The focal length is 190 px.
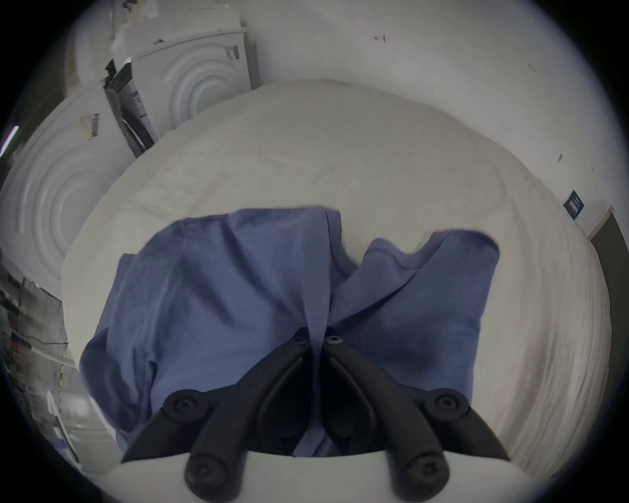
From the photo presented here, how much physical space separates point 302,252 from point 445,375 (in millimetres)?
150

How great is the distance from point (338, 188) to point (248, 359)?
0.184m

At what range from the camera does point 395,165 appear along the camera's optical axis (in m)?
0.224

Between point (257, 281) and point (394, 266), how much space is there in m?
0.108

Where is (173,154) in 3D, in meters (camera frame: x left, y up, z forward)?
(0.292, 0.203, 0.276)

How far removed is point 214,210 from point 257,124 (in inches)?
9.25

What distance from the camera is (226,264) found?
0.145 meters

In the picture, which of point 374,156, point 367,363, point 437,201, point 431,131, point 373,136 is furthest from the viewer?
point 431,131

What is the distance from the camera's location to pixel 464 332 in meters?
0.116

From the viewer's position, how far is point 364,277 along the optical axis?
0.134 metres

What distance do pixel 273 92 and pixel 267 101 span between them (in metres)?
0.125

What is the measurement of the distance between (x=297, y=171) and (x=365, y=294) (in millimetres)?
164

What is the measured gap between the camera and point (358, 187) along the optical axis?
19.9 cm

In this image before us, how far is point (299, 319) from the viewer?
0.124 meters

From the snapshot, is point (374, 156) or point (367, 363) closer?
point (367, 363)

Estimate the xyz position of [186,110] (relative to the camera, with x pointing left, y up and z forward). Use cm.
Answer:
(48.5, 53.9, 45.5)

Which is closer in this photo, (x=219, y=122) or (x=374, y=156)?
(x=374, y=156)

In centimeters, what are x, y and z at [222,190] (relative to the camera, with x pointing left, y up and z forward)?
(11.2, 7.5, 20.2)

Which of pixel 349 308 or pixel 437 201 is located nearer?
pixel 349 308

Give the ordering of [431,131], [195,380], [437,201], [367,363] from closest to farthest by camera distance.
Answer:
[367,363], [195,380], [437,201], [431,131]

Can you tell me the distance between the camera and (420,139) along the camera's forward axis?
11.17 inches

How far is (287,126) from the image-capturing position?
0.288 m

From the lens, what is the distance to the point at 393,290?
13.4 cm
